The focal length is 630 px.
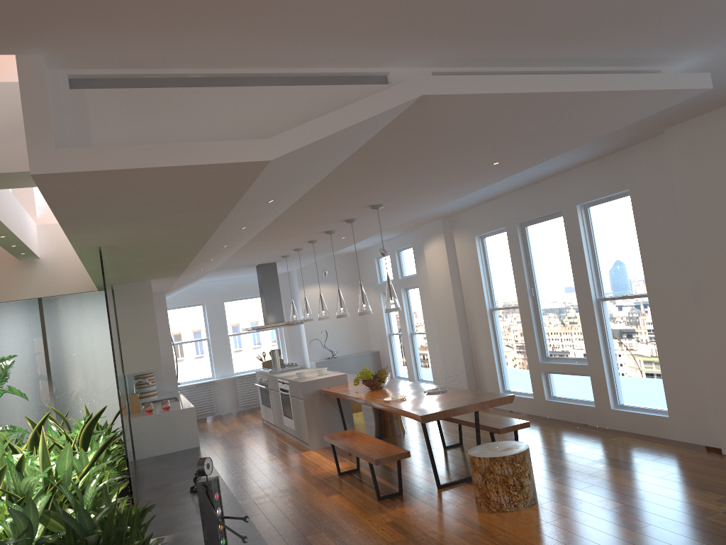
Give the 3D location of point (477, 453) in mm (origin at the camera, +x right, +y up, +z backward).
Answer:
(863, -1366, -4740)

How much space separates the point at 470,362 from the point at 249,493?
156 inches

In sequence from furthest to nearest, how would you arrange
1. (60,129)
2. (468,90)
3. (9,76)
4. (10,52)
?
(9,76)
(468,90)
(60,129)
(10,52)

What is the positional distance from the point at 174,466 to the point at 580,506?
3.75 meters

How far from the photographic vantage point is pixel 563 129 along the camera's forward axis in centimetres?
391

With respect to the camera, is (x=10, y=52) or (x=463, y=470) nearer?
(x=10, y=52)

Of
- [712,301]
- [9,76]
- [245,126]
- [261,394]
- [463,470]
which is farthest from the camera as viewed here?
[261,394]

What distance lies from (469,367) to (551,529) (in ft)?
15.9

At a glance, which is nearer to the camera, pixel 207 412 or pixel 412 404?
pixel 412 404

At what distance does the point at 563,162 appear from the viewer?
6048 millimetres

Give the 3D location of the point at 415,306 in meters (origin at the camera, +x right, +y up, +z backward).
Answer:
(0.90, -0.59, -10.73)

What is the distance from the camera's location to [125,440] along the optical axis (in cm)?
401

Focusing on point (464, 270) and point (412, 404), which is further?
point (464, 270)

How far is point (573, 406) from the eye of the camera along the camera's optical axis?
6998 millimetres

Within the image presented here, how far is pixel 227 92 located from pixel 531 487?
3555mm

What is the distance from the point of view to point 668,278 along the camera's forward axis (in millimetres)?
5569

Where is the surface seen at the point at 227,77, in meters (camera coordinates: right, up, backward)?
(-0.58, 0.84, -2.70)

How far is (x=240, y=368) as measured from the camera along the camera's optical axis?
1231cm

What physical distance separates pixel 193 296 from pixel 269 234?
5.91 meters

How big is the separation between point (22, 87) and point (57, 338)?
5.58m

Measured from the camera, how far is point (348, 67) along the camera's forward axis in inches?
112

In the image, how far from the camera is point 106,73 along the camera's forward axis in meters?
2.49

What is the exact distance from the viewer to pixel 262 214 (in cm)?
468
